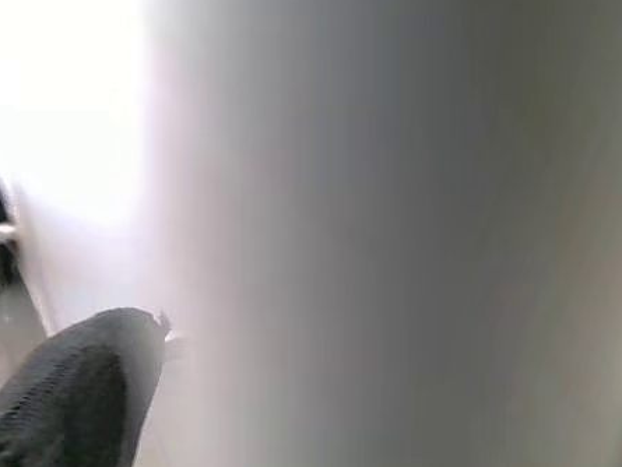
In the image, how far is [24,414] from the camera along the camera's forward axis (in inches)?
2.53

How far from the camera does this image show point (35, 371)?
70 mm

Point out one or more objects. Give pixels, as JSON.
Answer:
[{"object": "leg", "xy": [401, 277]}]

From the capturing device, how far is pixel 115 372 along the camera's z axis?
0.077 meters

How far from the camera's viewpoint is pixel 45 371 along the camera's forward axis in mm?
70

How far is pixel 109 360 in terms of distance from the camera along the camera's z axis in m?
0.077

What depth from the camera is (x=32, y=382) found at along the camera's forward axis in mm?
68
